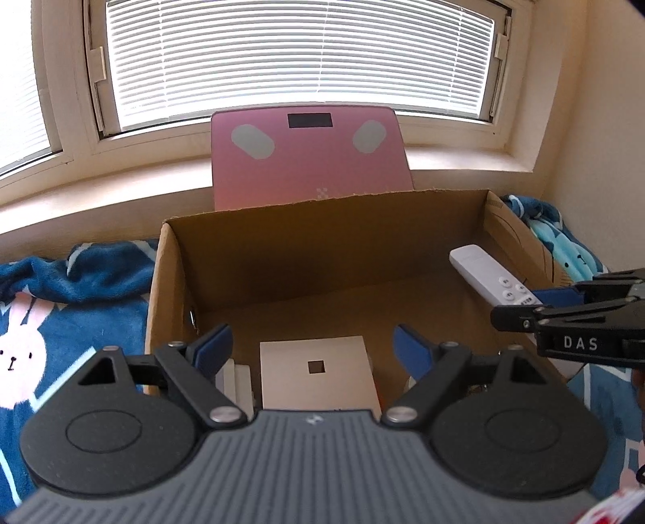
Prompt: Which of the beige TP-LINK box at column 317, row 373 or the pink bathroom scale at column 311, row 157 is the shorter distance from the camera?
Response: The beige TP-LINK box.

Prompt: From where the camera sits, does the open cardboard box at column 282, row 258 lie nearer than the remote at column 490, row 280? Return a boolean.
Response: False

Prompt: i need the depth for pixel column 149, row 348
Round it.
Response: 15 centimetres.

